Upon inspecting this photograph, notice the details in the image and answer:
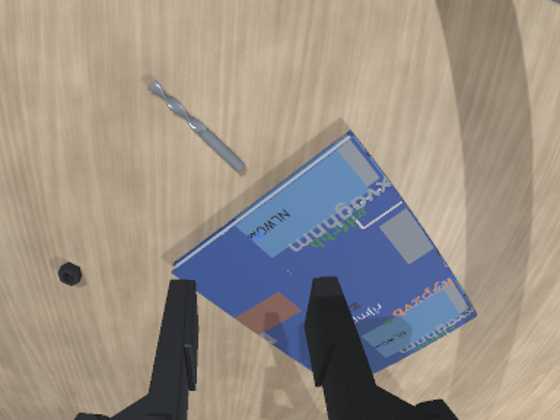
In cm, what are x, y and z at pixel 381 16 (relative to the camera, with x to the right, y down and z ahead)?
(5.8, -10.4, 20.6)

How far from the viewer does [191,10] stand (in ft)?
0.638

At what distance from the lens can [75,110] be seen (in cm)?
21.6

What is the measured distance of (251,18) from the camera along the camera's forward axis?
0.201m

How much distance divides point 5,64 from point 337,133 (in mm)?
203

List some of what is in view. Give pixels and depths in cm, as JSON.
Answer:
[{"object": "book", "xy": [327, 238], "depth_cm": 27.6}, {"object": "nut", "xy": [67, 276], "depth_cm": 28.5}]

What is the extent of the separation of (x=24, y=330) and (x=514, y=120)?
17.39 inches

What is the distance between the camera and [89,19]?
0.188 meters

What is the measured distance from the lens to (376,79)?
0.744 ft

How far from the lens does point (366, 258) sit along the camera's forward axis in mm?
290

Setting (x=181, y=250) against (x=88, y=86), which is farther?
(x=181, y=250)

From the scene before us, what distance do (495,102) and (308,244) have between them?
158mm

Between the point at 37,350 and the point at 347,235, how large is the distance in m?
0.316

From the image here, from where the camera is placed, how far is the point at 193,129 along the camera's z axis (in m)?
0.227

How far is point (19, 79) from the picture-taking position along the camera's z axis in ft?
0.655

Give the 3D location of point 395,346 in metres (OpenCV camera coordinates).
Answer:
(0.109, 0.123, 0.357)
